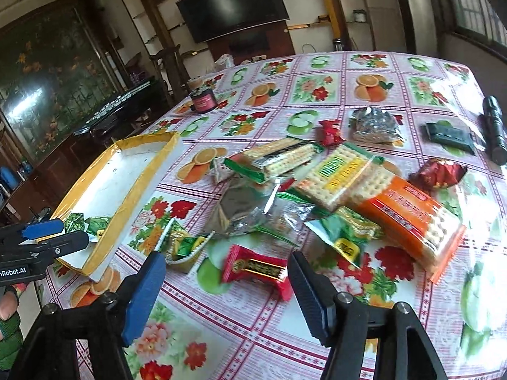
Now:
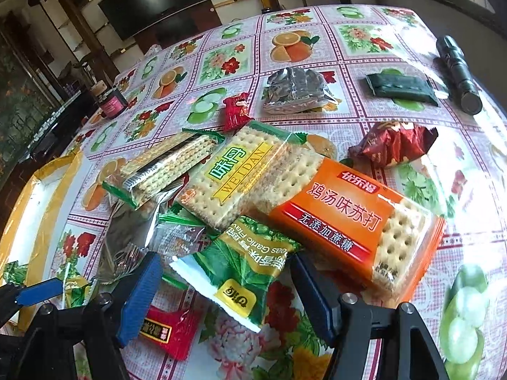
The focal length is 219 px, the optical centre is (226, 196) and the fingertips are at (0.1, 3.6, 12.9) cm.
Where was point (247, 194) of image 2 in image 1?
[347, 189]
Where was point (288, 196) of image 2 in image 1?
[373, 195]
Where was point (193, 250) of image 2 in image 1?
[307, 219]
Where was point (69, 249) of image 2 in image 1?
[159, 211]
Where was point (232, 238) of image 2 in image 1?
[342, 214]
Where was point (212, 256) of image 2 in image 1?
[331, 222]
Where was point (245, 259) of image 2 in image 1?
[348, 227]
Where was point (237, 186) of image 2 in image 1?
[340, 183]
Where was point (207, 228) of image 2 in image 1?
[317, 206]
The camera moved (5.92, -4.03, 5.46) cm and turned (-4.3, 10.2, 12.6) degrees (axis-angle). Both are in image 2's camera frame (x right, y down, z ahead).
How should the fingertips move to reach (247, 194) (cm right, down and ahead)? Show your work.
Match in image 1: (347, 189)
Lens distortion: too large to triangulate
Depth ≈ 14.2 cm
Right of the camera = (x − centre x) × depth / focal length = (247 − 226) × 14.2 / 219 = 1.4 cm
Down from the camera = (y − centre y) × depth / focal length = (194 − 196) × 14.2 / 219 = -0.1 cm
Offset = (right, down, depth) − fingertips = (1.4, -0.1, 14.2) − (0.1, 3.6, 12.9) = (1.3, -3.7, 1.3) cm
Between the fingers? no
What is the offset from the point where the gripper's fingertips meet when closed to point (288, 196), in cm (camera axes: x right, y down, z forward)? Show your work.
Match in image 1: (373, 195)
Lens distortion: too large to triangulate
Depth ≈ 12.7 cm
Right of the camera = (x − centre x) × depth / focal length = (288 − 226) × 12.7 / 219 = 3.6 cm
Down from the camera = (y − centre y) × depth / focal length = (196 − 196) × 12.7 / 219 = 0.0 cm
Offset = (right, down, depth) − fingertips = (3.6, 0.0, 12.7) − (0.1, 3.6, 12.9) = (3.5, -3.6, -0.2) cm
Between the fingers? no
